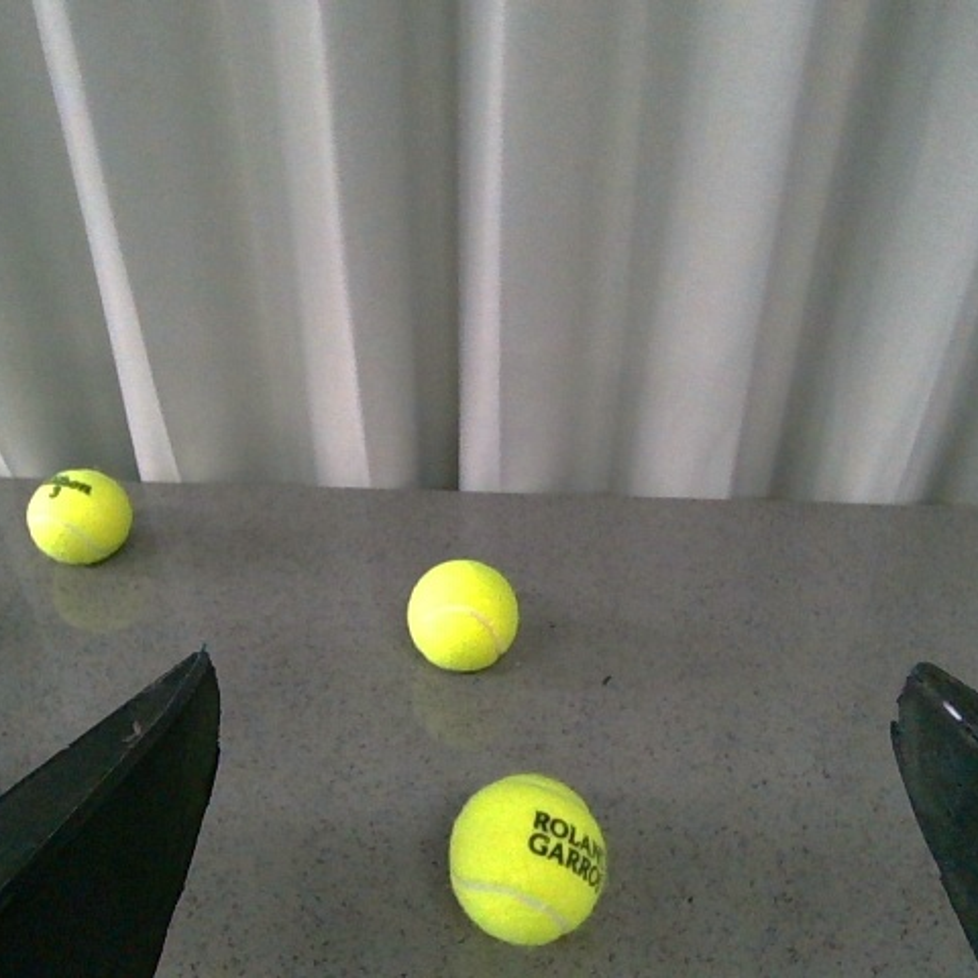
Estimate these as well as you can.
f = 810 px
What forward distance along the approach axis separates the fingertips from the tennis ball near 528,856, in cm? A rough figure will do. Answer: That'd be 13 cm.
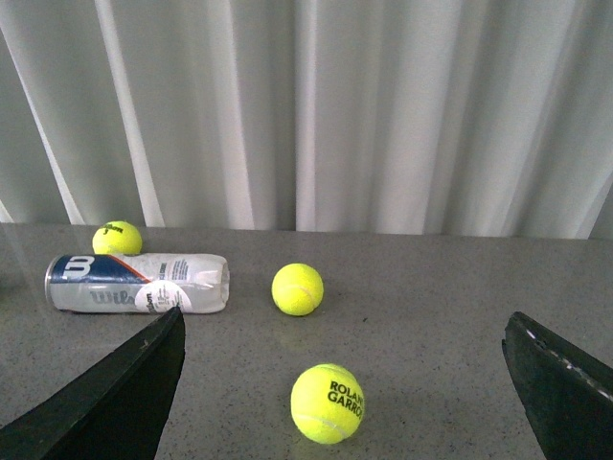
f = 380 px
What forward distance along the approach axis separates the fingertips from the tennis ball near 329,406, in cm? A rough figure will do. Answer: That'd be 13 cm.
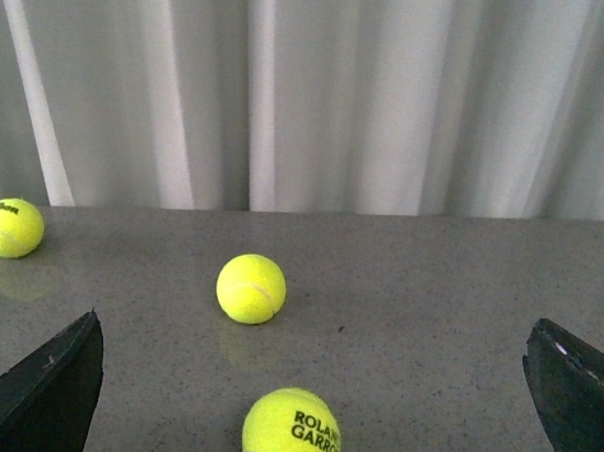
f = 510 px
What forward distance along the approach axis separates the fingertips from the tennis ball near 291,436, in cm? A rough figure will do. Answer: That'd be 14 cm.
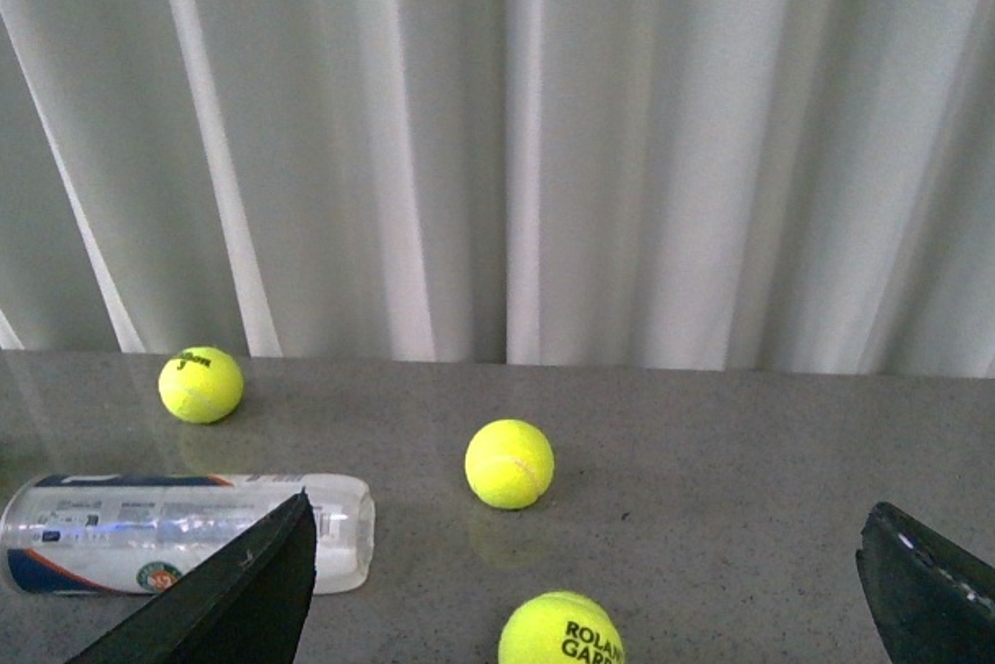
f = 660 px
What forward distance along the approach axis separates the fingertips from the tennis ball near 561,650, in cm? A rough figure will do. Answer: That'd be 14 cm.
